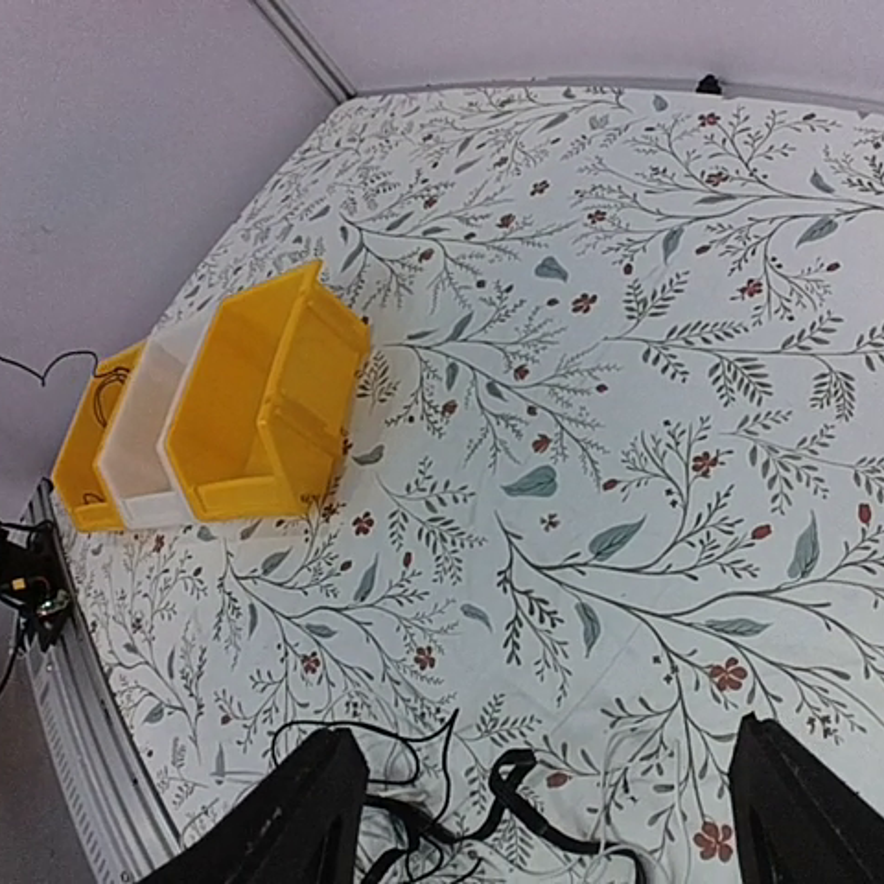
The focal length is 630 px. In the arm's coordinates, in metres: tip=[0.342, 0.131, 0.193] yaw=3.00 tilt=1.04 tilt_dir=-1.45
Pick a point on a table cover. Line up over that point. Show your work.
Table cover: at (735, 424)
Spot straight below the gripper: (722, 759)
Gap right in the image: about 0.028 m
Gap up in the image: about 0.162 m
Image right, in the arm's axes = (cos(yaw), sin(yaw)) = (cos(3.00), sin(3.00)) = (-0.990, 0.141)
Image up, in the arm's axes = (-sin(yaw), cos(yaw)) = (-0.141, -0.990)
Move = gap right * image right + gap up * image up = 0.028 * (-0.990, 0.141) + 0.162 * (-0.141, -0.990) = (-0.051, -0.156) m
New position = tip + move = (0.342, 0.131) + (-0.051, -0.156) = (0.291, -0.025) m
Length of the move = sqrt((-0.051)^2 + (-0.156)^2) = 0.164 m
Lined up before moving (within 0.02 m)? 0.164 >= 0.02, so no
